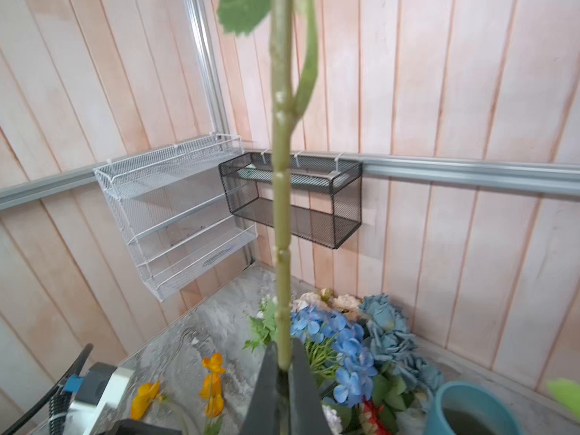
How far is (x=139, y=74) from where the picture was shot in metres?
0.57

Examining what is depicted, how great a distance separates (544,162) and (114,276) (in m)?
0.87

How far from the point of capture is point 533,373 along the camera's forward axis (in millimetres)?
474

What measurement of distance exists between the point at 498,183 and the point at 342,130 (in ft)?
0.93

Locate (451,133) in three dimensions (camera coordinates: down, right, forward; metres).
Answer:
(-0.132, 0.266, 0.418)

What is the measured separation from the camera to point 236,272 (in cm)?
91.2

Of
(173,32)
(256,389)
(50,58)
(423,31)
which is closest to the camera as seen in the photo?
(256,389)

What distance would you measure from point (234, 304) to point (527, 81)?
747 mm

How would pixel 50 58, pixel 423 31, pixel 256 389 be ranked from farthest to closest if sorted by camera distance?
pixel 50 58
pixel 423 31
pixel 256 389

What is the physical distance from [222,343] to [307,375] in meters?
0.63

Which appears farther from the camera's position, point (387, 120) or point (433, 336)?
point (433, 336)

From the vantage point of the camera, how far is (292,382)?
7.2 cm

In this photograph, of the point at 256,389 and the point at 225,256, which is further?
the point at 225,256

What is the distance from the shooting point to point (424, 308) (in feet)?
1.86

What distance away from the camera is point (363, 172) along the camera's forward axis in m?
0.49

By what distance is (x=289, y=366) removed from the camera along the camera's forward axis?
7.7cm

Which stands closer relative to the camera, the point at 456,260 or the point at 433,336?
the point at 456,260

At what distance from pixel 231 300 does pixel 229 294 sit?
1.21 inches

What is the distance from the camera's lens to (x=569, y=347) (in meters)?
0.42

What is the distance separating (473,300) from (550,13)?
42.7 centimetres

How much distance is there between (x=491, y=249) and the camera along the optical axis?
44.5 cm

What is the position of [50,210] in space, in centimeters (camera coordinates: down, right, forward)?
(-1.5, -50.5, 49.8)

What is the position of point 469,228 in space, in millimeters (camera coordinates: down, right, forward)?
(18, 320, 454)
